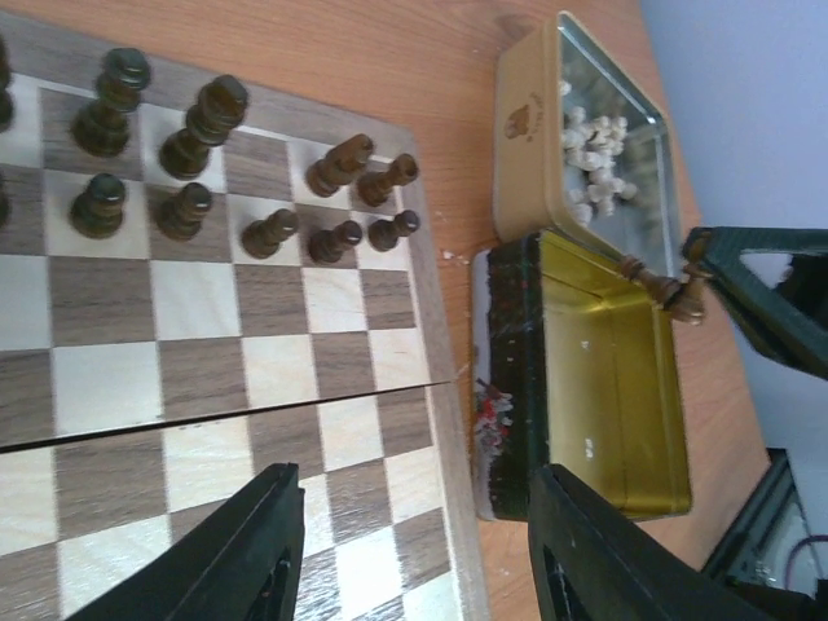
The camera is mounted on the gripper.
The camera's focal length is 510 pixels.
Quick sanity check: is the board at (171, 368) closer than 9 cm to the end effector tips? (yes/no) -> no
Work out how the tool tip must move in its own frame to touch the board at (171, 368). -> left 8.6 cm / down 2.1 cm / forward 8.0 cm
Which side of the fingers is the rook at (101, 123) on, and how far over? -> left 10.4 cm
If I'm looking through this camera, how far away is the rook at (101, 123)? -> 16.5 cm
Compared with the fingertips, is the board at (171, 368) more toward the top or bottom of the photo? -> top
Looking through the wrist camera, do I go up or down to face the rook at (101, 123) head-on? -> up
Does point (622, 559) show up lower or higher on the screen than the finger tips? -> lower
